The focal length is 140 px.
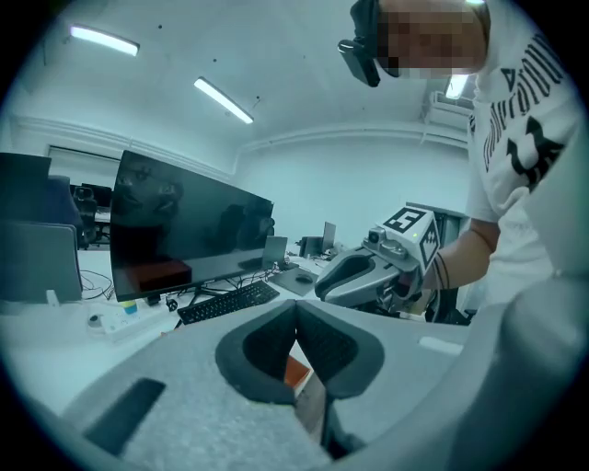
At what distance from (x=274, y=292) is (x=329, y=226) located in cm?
131.2

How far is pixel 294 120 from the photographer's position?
261.8 cm

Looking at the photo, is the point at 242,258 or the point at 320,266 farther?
the point at 320,266

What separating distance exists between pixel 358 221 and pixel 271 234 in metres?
1.53

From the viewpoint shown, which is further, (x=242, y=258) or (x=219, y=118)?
(x=219, y=118)

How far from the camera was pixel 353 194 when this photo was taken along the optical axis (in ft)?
7.54

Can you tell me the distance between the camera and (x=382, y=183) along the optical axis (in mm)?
2074

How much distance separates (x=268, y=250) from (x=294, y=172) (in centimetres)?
237.1

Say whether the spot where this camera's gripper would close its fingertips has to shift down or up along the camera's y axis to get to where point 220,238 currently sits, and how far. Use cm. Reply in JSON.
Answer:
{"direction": "up", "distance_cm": 3.5}

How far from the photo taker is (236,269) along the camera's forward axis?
0.58m

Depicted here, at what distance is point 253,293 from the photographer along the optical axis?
1.962 feet

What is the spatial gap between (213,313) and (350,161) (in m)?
2.85

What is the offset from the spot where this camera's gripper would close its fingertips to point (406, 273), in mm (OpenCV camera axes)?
(136, -2, 39)

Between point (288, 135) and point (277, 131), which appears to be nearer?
point (288, 135)

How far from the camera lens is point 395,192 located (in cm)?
197.5

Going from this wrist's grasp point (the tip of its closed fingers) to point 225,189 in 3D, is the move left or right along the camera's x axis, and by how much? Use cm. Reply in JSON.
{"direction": "left", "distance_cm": 25.4}

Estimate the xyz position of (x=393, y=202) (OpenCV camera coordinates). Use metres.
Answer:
(1.616, -0.510, 1.988)

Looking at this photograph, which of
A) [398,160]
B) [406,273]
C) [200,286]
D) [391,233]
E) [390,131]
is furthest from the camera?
[398,160]

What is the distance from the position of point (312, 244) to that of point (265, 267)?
0.81m

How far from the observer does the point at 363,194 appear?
2.22 m

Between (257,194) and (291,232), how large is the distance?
136.2 centimetres

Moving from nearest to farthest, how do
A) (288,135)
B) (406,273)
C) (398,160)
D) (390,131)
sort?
(406,273) → (390,131) → (398,160) → (288,135)

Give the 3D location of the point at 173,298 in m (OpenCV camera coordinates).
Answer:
(-0.477, 0.255, 0.413)

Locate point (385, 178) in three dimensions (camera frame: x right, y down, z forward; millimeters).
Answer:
(1540, -957, 2051)

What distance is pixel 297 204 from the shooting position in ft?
9.20

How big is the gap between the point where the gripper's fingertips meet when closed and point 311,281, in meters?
0.83

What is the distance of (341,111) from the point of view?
2118mm
